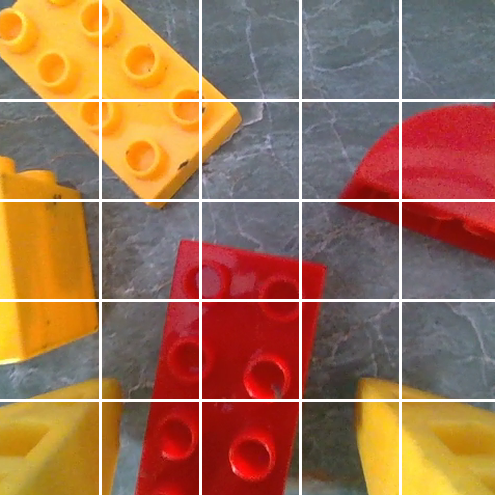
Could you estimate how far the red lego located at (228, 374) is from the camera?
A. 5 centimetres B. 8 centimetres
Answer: B
